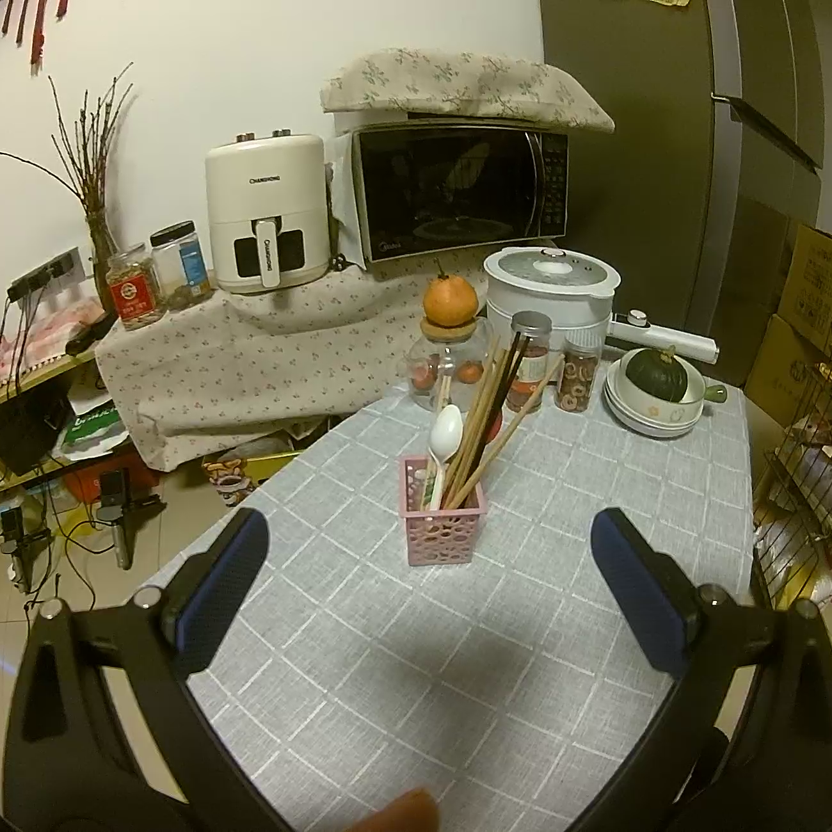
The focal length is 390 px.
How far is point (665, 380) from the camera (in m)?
0.489
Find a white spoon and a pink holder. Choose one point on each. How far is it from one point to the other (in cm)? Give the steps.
White spoon: at (447, 431), depth ≈ 36.5 cm
Pink holder: at (436, 536), depth ≈ 36.5 cm
Gap in the image plane ≈ 10.2 cm
Depth gap = 36.5 - 36.5 = 0.0 cm
Distance = sqrt(gap in the image plane^2 + depth gap^2) = sqrt(10.2^2 + 0.0^2) = 10.2 cm
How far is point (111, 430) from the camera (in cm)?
62.3
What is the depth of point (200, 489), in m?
0.823
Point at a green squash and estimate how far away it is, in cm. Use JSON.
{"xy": [653, 371], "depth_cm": 50.0}
